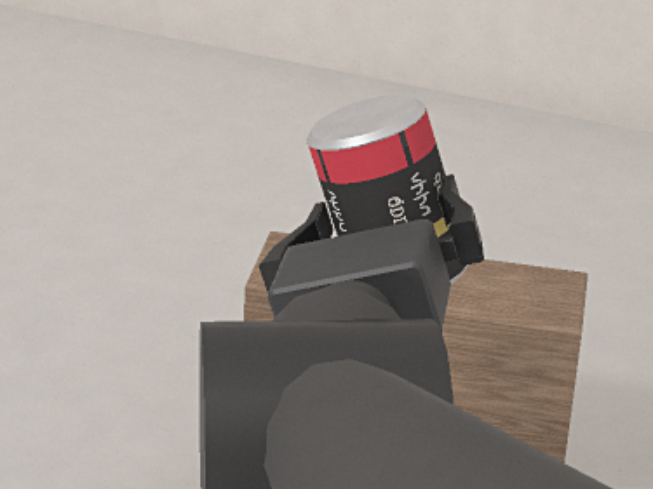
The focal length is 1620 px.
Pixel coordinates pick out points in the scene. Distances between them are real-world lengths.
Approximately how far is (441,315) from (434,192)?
12.8 cm

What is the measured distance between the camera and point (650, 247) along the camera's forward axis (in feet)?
9.552

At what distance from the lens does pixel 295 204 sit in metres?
2.998

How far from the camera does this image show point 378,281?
847 millimetres

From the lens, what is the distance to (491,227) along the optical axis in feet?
9.690

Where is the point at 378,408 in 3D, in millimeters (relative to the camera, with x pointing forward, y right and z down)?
(634, 20, 63)

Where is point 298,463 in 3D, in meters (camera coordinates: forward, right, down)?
(0.660, -0.011, 0.089)

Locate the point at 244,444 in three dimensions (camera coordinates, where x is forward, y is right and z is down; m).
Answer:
(0.703, -0.035, 0.086)

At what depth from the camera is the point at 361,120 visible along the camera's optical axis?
0.970m

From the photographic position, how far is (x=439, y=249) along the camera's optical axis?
35.14 inches

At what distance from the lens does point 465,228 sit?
2.944 feet

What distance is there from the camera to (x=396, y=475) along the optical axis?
1.886ft

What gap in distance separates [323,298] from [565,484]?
0.959 feet

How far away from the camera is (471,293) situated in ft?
6.583
